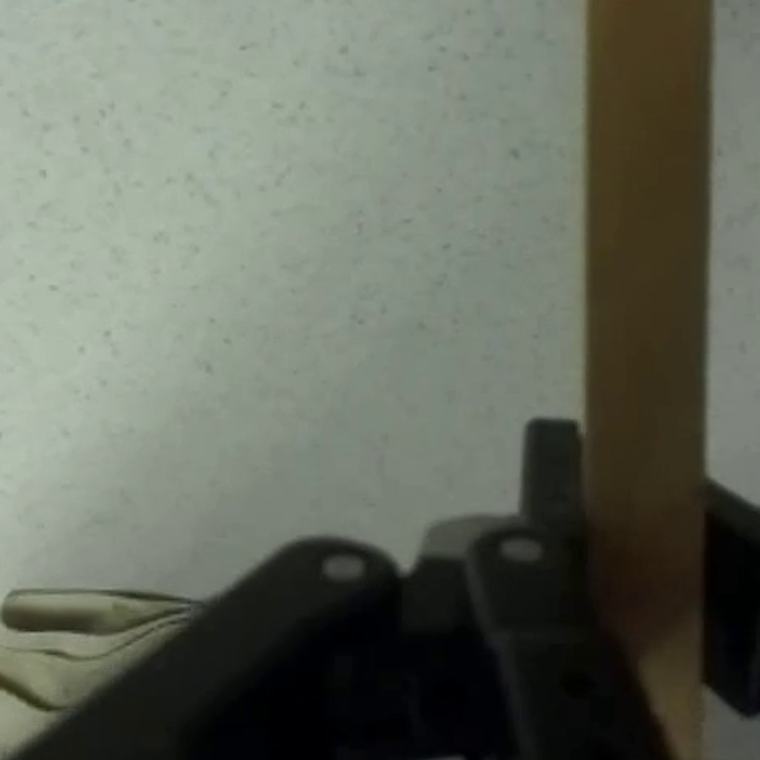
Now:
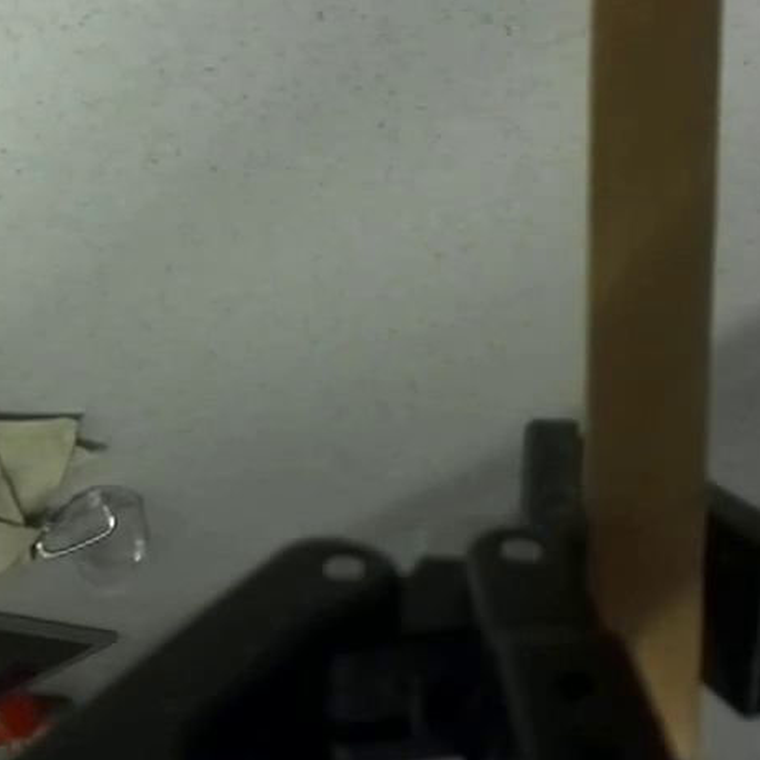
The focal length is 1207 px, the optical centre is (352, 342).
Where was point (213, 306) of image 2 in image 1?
[432, 477]
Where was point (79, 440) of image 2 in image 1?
hidden
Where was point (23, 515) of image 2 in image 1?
hidden
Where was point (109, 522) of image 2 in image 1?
hidden
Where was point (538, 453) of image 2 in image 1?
on the gripper
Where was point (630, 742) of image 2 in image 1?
on the gripper
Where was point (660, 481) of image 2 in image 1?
on the gripper
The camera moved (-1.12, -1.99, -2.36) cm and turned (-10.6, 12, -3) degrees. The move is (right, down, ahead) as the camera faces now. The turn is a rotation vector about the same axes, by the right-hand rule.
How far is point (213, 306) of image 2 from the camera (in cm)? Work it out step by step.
Match in image 1: (432, 477)
Lens distortion: small
Without the rotation = (432, 477) rotated by (10.6, -12, 3) degrees = (176, 250)
Shift in y = 250 - 306 = -56 px
Pixels from centre = 250 - 342 = -92 px
Depth = (focal length * move down - pixels from centre * move ahead) / shift = (1207 * (-1.99) - (-92) * (-2.36)) / (-56) = (-2401.93 - 217.12) / (-56) = -2619.05 / (-56) = 46.8 cm
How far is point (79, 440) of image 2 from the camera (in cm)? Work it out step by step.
Match in image 1: hidden, so can't triangulate
Depth: about 55.3 cm
